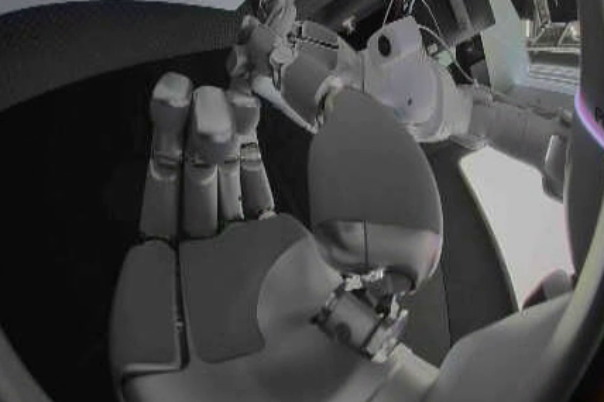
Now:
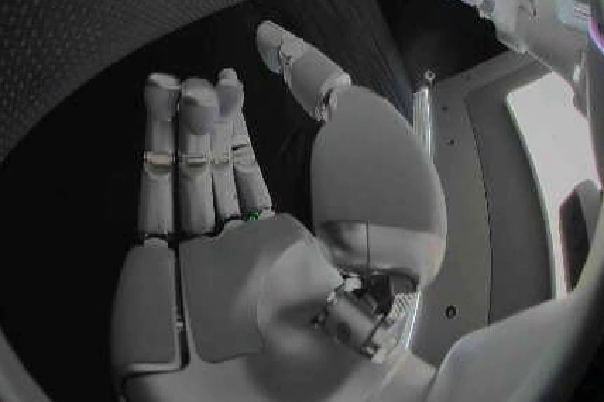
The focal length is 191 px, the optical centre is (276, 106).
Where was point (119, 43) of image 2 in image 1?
out of view
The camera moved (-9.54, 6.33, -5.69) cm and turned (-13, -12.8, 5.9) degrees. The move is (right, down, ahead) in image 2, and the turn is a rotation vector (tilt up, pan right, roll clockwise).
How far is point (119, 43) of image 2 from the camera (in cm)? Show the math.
Match in image 1: out of view, so can't triangulate
Depth by eye ≈ 17.7 cm
